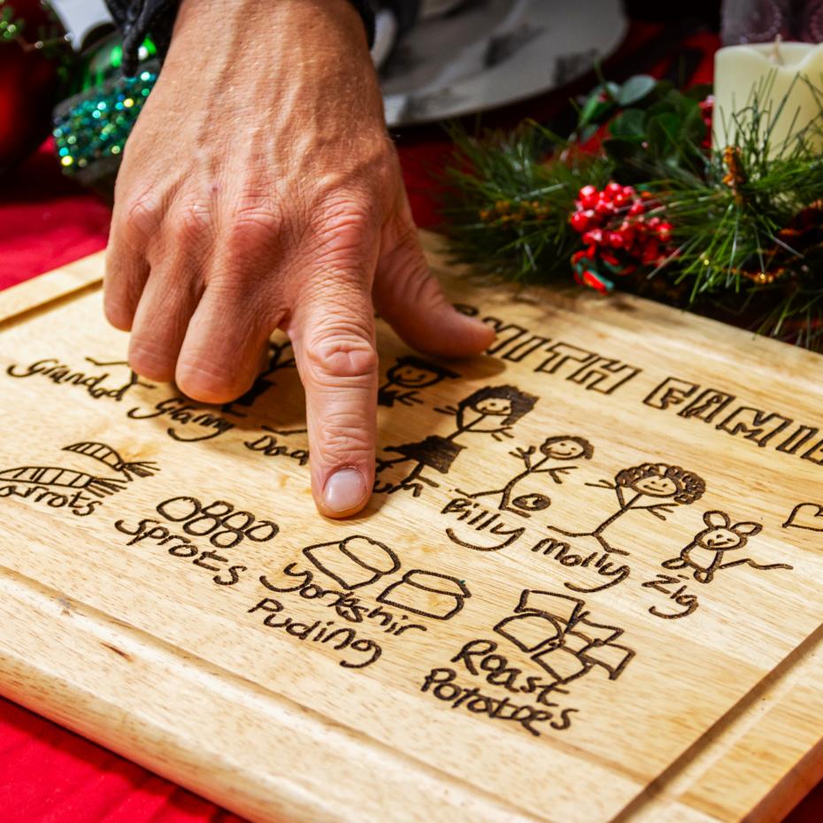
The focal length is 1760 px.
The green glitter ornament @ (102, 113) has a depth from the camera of 66 cm.
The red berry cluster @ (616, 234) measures 4 cm across.
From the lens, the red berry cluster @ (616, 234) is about 59 cm away.
